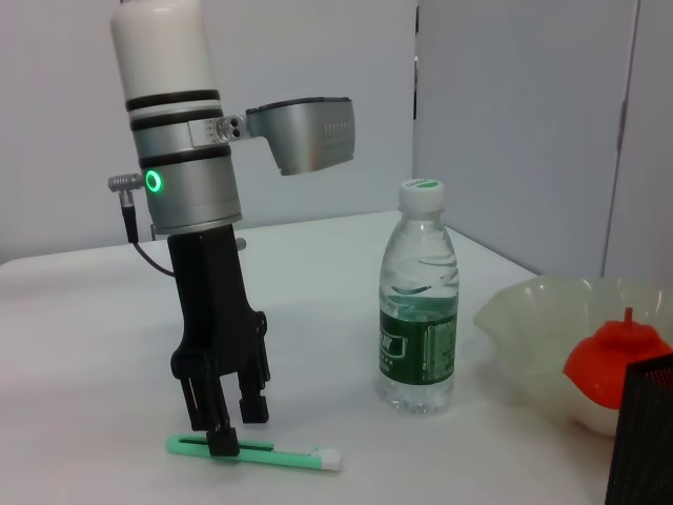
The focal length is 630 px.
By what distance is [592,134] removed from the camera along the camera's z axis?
25.90 inches

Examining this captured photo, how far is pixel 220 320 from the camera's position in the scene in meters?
0.395

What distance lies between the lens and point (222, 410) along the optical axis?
40.6 cm

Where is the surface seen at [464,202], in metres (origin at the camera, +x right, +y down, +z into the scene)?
(0.171, -0.072, 0.900)

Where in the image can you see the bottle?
(419, 300)

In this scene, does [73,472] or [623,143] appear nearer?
[73,472]

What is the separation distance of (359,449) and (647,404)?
0.201 metres

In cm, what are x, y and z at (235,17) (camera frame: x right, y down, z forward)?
(-14.4, -31.4, 85.3)

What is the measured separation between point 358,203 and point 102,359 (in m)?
0.521

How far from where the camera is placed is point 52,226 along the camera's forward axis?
86.8cm

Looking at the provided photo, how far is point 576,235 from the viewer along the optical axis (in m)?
0.700

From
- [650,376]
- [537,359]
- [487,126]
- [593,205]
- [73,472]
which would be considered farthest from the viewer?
[487,126]

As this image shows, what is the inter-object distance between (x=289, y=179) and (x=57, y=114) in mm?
324

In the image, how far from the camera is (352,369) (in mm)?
568

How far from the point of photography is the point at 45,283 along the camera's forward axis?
76.2 cm

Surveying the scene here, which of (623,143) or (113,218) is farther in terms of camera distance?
(113,218)

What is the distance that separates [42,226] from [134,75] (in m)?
0.585

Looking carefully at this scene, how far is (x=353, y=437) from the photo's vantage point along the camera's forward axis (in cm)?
47.6
